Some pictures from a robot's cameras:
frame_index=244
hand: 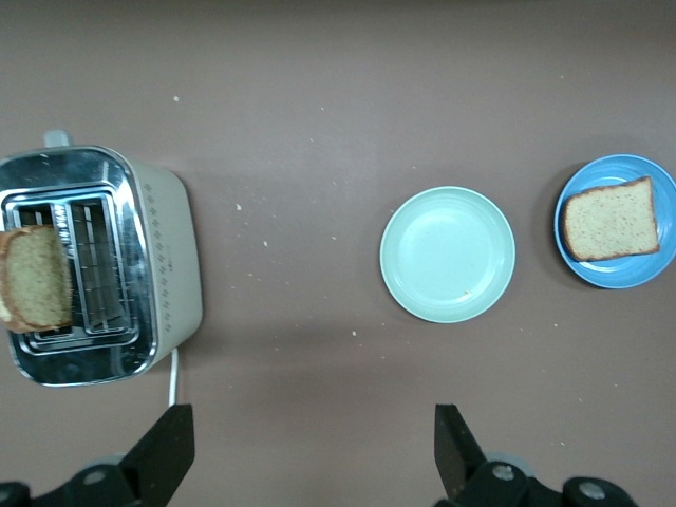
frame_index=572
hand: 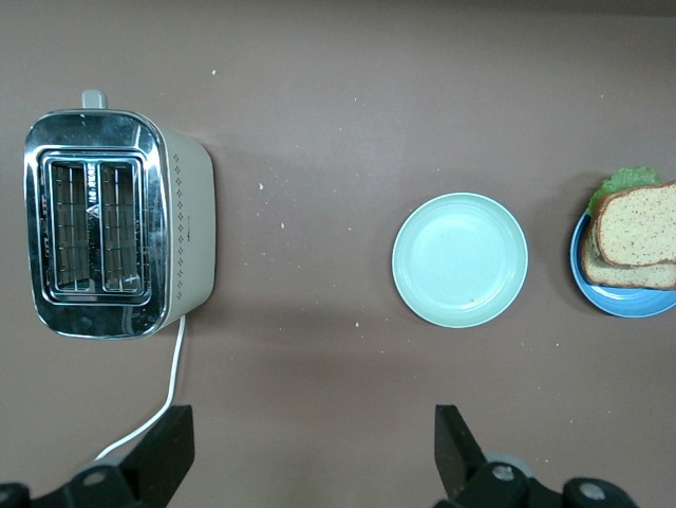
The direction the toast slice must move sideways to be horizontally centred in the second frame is left.
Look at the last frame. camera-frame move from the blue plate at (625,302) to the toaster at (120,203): 679 mm left, 128 mm up and 154 mm back
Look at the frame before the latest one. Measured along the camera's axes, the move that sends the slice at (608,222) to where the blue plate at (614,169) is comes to 10 mm right, 79 mm up and 3 mm forward.
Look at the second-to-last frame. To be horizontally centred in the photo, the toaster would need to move right.
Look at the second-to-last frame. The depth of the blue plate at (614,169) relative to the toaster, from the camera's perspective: farther.
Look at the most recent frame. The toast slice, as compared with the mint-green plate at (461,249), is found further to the right in the image.
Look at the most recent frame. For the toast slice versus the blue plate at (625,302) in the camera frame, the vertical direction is up.
